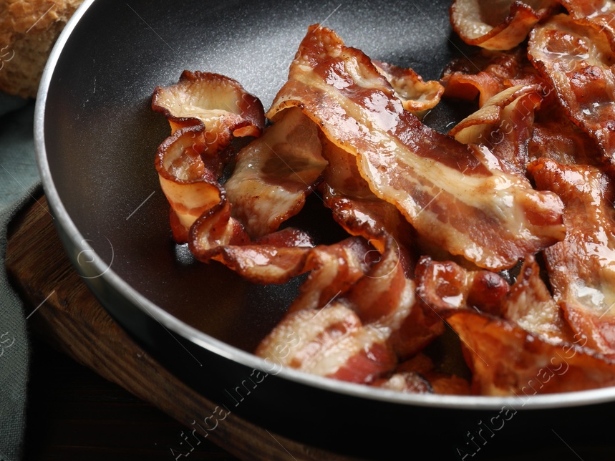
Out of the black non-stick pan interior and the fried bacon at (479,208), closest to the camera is the fried bacon.
